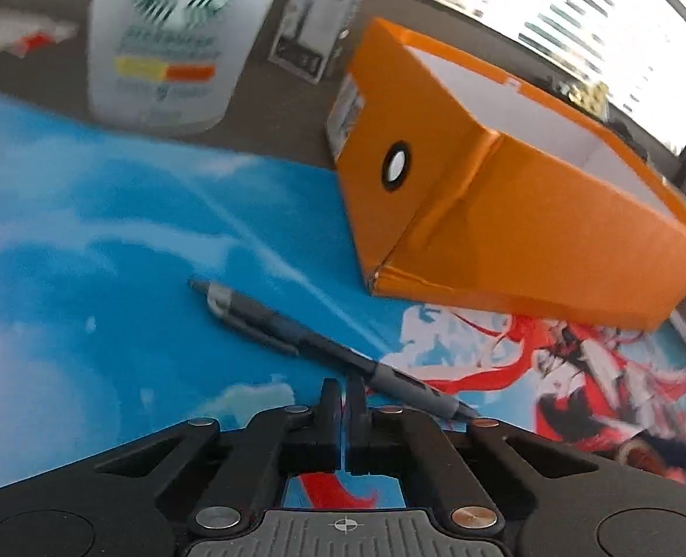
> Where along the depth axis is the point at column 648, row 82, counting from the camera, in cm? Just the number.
51
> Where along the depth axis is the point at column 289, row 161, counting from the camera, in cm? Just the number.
29
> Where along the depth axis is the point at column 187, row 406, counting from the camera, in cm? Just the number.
15
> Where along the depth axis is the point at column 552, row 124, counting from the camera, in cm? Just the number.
37
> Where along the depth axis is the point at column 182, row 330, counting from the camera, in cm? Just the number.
17
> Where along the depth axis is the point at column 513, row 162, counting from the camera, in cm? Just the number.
17
